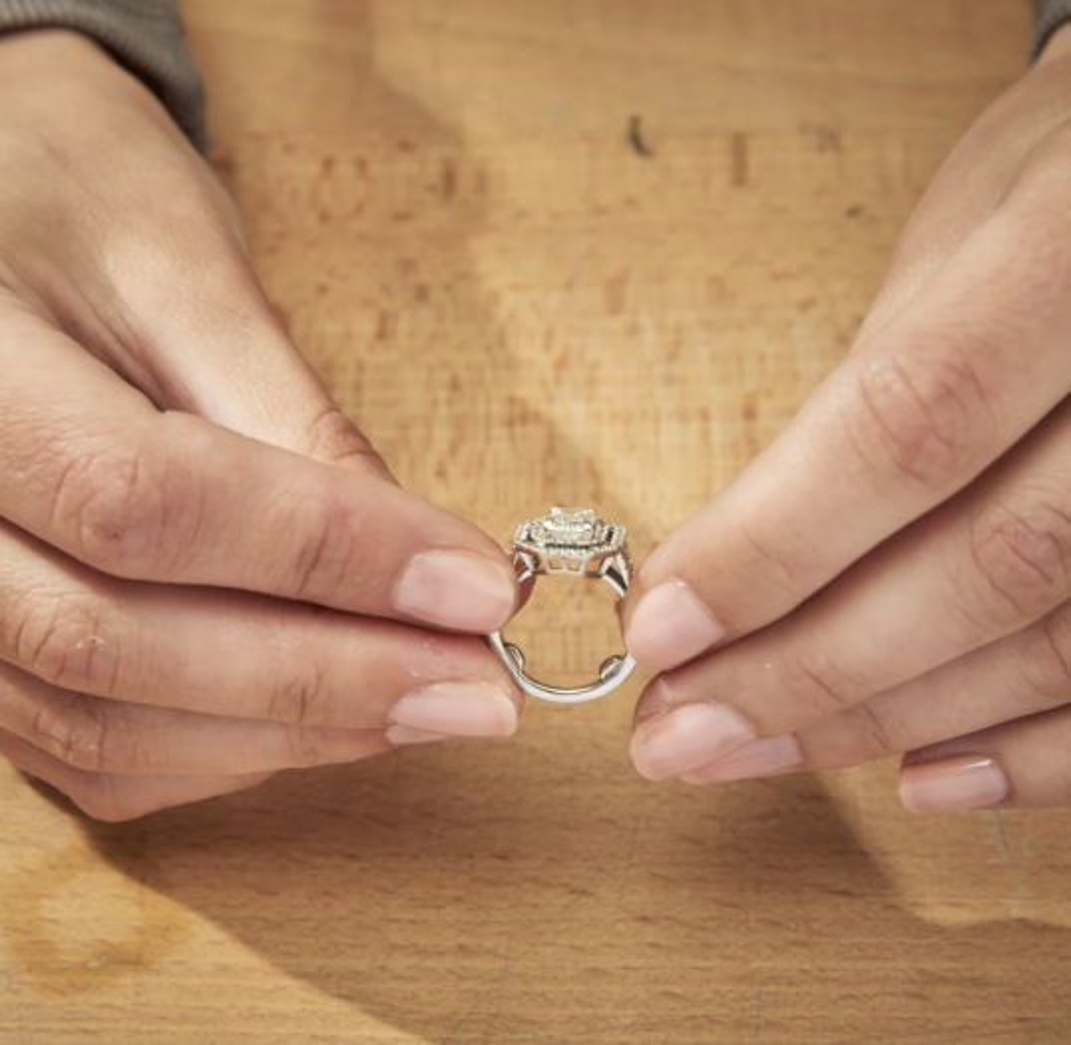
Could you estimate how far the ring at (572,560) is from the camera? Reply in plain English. Seen from the camera, the ring at (572,560) lies at a depth of 23.9 centimetres.
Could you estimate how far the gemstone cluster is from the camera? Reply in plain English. Seen from the camera, the gemstone cluster lies at a depth of 23.6 centimetres.
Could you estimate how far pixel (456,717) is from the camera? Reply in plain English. Seen from the camera, pixel (456,717) lies at a depth of 23.8 centimetres.
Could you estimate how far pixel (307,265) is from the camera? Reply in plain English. Seen from the camera, pixel (307,265) lies at a depth of 32.6 centimetres.
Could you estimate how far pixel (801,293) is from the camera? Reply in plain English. Seen from the camera, pixel (801,293) lies at a depth of 32.0 centimetres.
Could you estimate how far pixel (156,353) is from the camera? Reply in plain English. Seen from the camera, pixel (156,353) lies at a depth of 24.8 centimetres.
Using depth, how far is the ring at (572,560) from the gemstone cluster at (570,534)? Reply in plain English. The ring at (572,560) and the gemstone cluster at (570,534) sit about 0.4 centimetres from each other.
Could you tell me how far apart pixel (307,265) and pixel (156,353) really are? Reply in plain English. Between pixel (307,265) and pixel (156,353), the distance is 8.2 centimetres.
